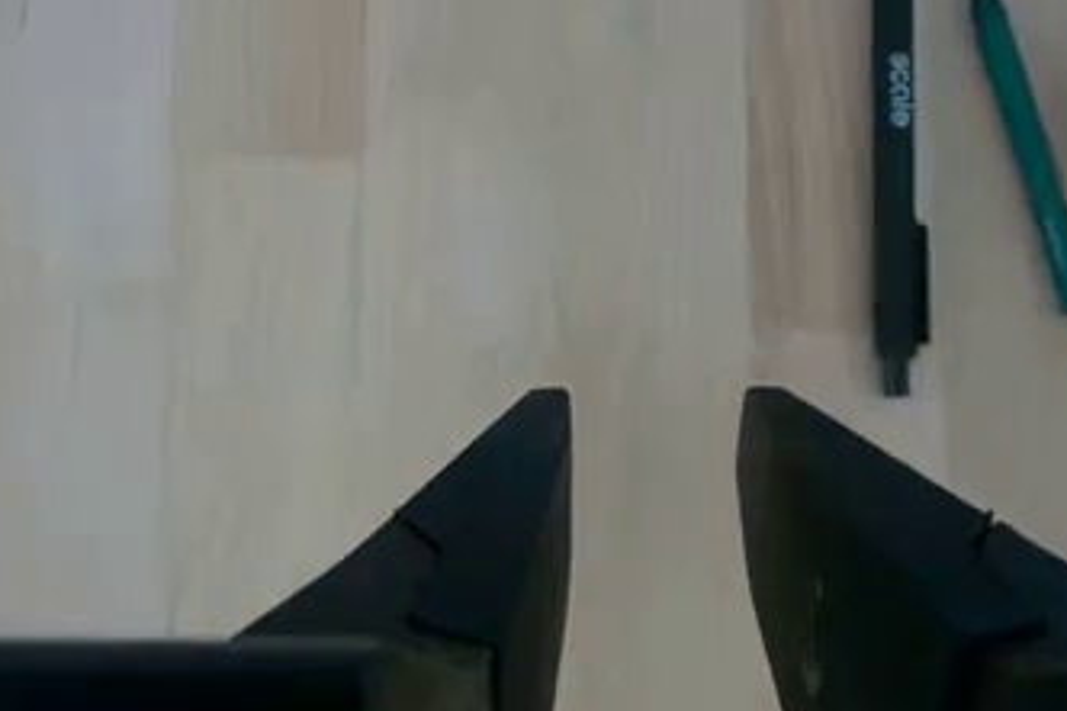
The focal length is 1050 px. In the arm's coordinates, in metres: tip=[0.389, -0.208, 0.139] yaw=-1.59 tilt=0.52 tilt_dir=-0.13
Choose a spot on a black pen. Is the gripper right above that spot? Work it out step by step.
Black pen: at (895, 226)
Spot straight below the gripper: (565, 455)
Gap right in the picture ~ 0.080 m
Gap up in the picture ~ 0.055 m
Picture right, in the arm's axes = (cos(yaw), sin(yaw)) = (cos(-1.59), sin(-1.59)) = (-0.019, -1.000)
Picture up, in the arm's axes = (-sin(yaw), cos(yaw)) = (1.000, -0.019)
Move = gap right * picture right + gap up * picture up = 0.080 * (-0.019, -1.000) + 0.055 * (1.000, -0.019) = (0.053, -0.081) m
Goal = tip + move = (0.389, -0.208) + (0.053, -0.081) = (0.442, -0.289) m
Length of the move = sqrt(0.053**2 + (-0.081)**2) = 0.097 m
Lined up (within 0.02 m)? 0.097 >= 0.02, so no
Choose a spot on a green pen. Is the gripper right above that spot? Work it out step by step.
Green pen: at (988, 11)
Spot straight below the gripper: (565, 455)
Gap right in the picture ~ 0.106 m
Gap up in the picture ~ 0.110 m
Picture right, in the arm's axes = (cos(yaw), sin(yaw)) = (cos(-1.59), sin(-1.59)) = (-0.019, -1.000)
Picture up, in the arm's axes = (-sin(yaw), cos(yaw)) = (1.000, -0.019)
Move = gap right * picture right + gap up * picture up = 0.106 * (-0.019, -1.000) + 0.110 * (1.000, -0.019) = (0.108, -0.108) m
Goal = tip + move = (0.389, -0.208) + (0.108, -0.108) = (0.497, -0.316) m
Length of the move = sqrt(0.108**2 + (-0.108)**2) = 0.153 m
Lined up (within 0.02 m)? 0.153 >= 0.02, so no
